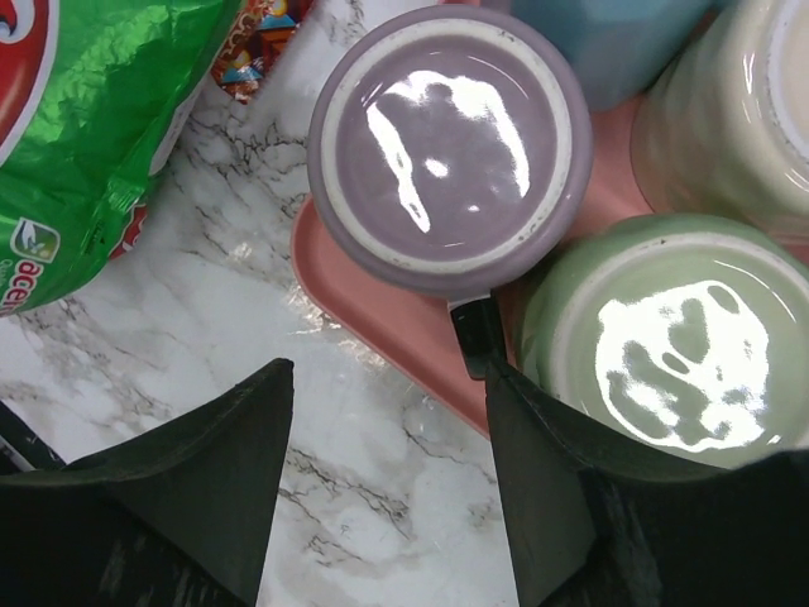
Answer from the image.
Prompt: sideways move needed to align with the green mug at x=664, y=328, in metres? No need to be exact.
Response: 0.07 m to the right

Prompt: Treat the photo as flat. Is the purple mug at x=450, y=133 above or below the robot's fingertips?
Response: above

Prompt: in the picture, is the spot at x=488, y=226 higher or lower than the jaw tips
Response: higher

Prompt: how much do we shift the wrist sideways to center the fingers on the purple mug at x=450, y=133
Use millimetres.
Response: 18 mm to the right

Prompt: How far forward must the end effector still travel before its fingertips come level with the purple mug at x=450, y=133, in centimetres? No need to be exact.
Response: around 4 cm

